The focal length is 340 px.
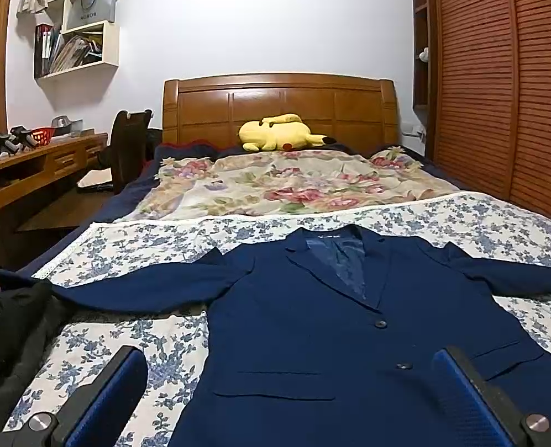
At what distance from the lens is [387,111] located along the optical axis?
1991 mm

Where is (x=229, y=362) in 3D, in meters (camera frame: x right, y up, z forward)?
(-0.056, -0.162, 0.374)

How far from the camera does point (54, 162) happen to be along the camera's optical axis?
54.56 inches

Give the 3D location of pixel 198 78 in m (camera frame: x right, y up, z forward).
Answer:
(-0.461, 0.876, 1.888)

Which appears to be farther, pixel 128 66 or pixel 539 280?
pixel 128 66

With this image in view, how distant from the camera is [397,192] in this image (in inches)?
45.93

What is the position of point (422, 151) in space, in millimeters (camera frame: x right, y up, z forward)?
(956, 492, 2070)

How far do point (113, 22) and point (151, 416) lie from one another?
2181mm

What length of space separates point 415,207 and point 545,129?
0.592 m

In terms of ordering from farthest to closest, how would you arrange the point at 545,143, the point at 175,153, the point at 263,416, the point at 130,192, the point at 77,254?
1. the point at 175,153
2. the point at 130,192
3. the point at 545,143
4. the point at 77,254
5. the point at 263,416

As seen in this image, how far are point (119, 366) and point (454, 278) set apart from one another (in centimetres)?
59.3

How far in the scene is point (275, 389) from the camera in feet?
1.081

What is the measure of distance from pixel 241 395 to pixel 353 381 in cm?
12.4

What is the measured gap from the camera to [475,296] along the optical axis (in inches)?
19.41

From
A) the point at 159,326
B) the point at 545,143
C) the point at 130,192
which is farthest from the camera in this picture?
the point at 130,192

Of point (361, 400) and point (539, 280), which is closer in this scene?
point (361, 400)

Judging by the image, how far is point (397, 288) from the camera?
0.539m

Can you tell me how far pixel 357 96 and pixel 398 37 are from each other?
522 mm

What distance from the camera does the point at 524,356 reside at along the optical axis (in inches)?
13.21

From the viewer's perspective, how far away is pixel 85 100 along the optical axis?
1870 millimetres

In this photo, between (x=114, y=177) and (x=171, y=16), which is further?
(x=171, y=16)

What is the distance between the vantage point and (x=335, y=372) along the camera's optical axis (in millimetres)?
356

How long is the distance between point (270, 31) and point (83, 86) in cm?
122.7
